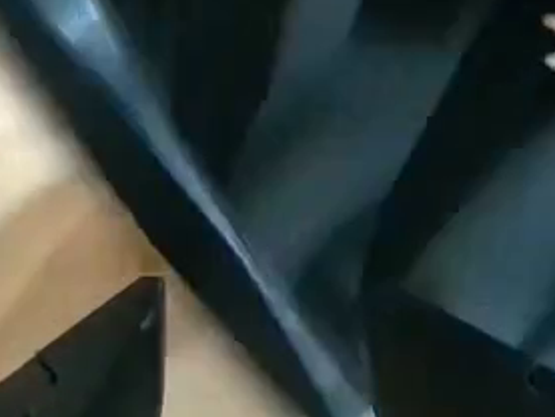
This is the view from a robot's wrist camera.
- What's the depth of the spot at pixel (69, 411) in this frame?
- It's 61 millimetres away.
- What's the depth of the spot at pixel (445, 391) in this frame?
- It's 79 millimetres away.
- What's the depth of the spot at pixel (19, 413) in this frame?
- It's 60 millimetres away.
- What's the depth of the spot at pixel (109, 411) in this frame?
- It's 66 millimetres away.
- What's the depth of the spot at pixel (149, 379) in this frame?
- It's 86 millimetres away.
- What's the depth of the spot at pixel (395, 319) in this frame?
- It's 93 millimetres away.
